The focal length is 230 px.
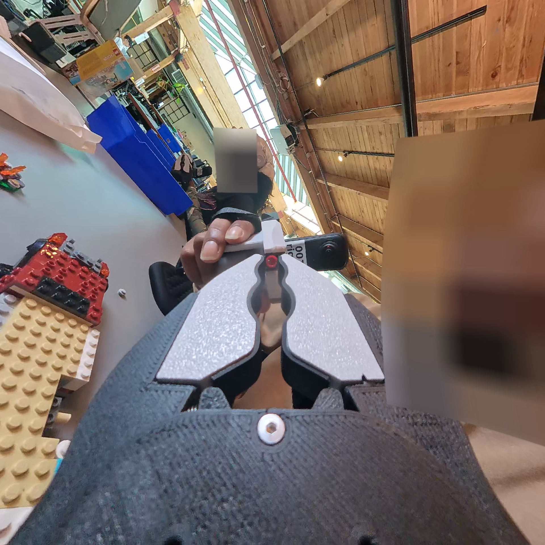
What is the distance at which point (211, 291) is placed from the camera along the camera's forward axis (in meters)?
0.096

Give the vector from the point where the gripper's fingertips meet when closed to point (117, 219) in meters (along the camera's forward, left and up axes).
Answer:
(0.205, 0.236, 0.072)

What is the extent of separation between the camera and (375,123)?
3008mm

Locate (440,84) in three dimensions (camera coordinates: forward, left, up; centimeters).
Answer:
(231.3, -169.6, 190.0)

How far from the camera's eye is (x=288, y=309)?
0.330 feet

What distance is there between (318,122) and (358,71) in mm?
1214

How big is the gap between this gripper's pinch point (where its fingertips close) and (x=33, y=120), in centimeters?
37.3

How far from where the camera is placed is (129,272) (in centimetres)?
29.0

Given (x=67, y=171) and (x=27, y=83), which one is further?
(x=67, y=171)

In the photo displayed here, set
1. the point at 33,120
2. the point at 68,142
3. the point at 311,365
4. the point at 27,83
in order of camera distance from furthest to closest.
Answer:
the point at 68,142
the point at 33,120
the point at 27,83
the point at 311,365

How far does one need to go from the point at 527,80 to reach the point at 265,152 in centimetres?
234.9

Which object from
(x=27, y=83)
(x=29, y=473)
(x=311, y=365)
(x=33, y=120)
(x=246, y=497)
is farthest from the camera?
(x=33, y=120)

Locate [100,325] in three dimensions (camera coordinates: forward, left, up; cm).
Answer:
(19.8, 14.9, -4.6)

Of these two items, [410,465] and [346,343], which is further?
[346,343]

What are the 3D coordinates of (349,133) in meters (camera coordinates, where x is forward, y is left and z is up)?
(4.026, -1.357, 2.452)

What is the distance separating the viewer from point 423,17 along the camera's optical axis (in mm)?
2102

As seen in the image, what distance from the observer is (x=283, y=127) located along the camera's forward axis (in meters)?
4.617

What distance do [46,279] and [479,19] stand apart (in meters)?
3.150

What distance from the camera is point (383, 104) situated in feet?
10.185

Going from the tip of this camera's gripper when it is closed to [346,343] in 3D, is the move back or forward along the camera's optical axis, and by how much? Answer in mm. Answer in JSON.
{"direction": "back", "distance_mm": 70}

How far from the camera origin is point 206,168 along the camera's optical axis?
1314mm

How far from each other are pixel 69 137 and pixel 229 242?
341 millimetres

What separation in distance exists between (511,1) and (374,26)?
56.99 inches

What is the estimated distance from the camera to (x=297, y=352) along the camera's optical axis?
71mm

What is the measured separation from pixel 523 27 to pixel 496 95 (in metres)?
0.388

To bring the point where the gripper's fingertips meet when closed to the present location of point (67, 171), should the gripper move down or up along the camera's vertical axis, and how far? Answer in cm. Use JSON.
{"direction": "up", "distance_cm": 12.7}

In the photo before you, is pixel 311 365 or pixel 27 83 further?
pixel 27 83
